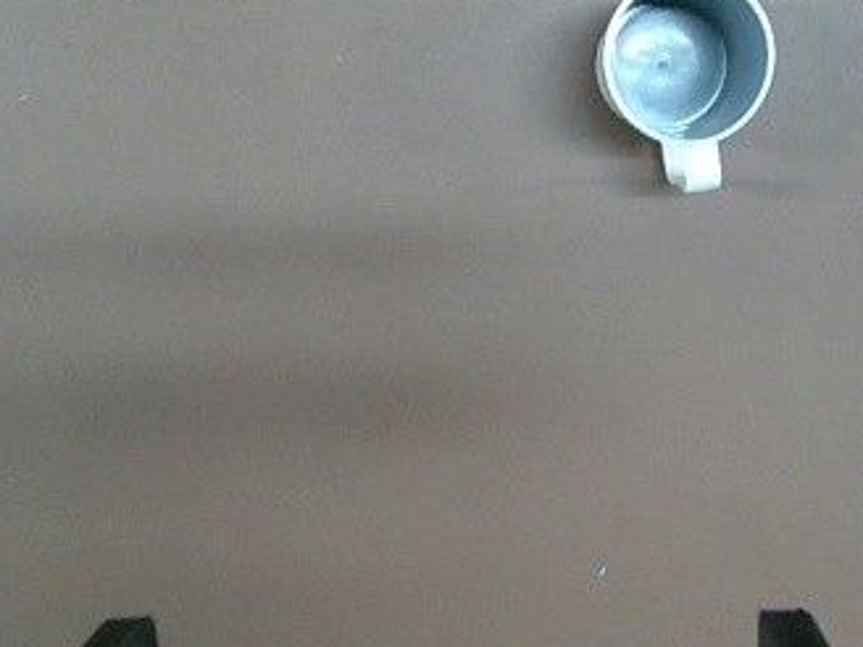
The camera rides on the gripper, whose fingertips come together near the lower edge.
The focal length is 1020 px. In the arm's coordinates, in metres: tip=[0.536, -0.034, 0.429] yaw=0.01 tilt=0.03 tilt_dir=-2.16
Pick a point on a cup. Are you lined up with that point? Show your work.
Cup: at (685, 64)
Spot straight below the gripper: (517, 256)
Offset right in the image ≈ 0.094 m
Offset up in the image ≈ 0.108 m
Image right, in the arm's axes = (cos(yaw), sin(yaw)) = (cos(0.01), sin(0.01)) = (1.000, 0.010)
Image up, in the arm's axes = (-sin(yaw), cos(yaw)) = (-0.010, 1.000)
Move = offset right * image right + offset up * image up = 0.094 * (1.000, 0.010) + 0.108 * (-0.010, 1.000) = (0.093, 0.109) m
Goal = tip + move = (0.536, -0.034) + (0.093, 0.109) = (0.629, 0.075) m
Length of the move = sqrt(0.093^2 + 0.109^2) = 0.143 m
Lined up (within 0.02 m)? 0.143 >= 0.02, so no
